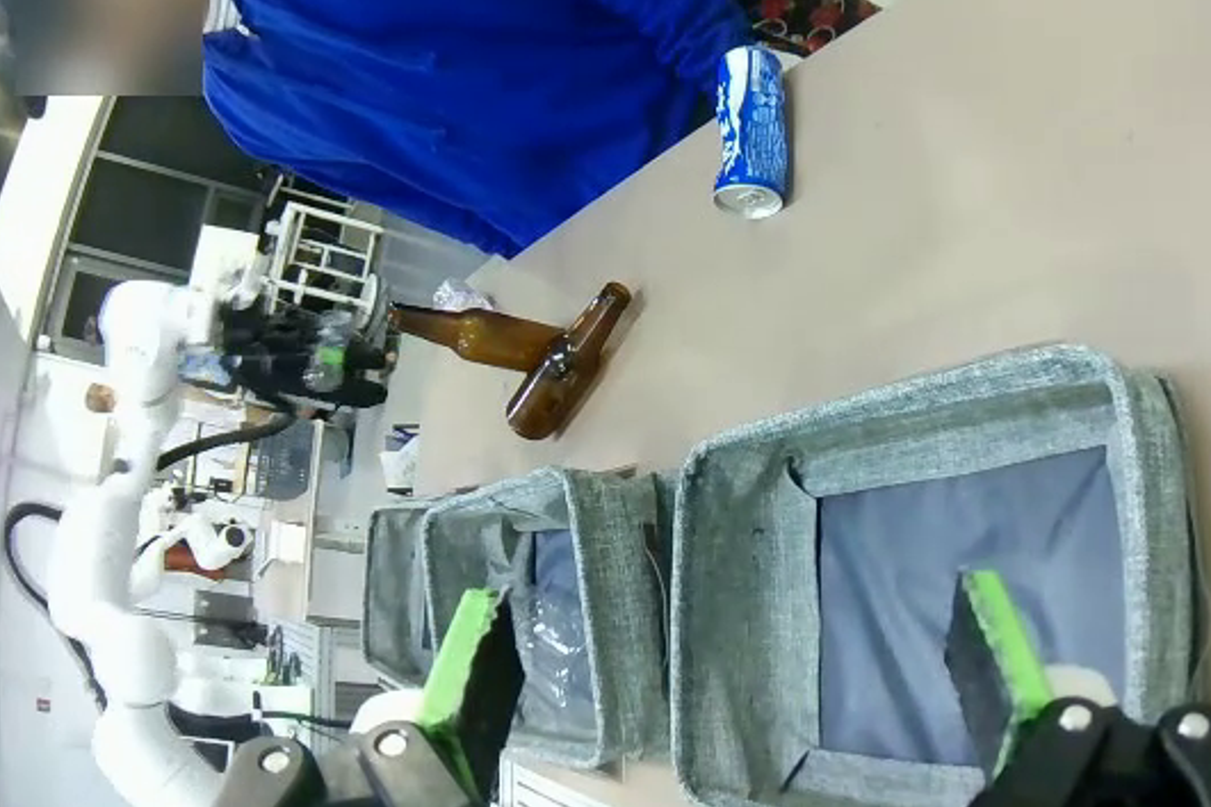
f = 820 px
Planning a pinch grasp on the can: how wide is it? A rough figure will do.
about 5 cm
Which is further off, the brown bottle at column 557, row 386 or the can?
the brown bottle
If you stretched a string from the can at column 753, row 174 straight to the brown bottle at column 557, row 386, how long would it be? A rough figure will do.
about 31 cm
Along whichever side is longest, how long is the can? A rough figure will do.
about 13 cm
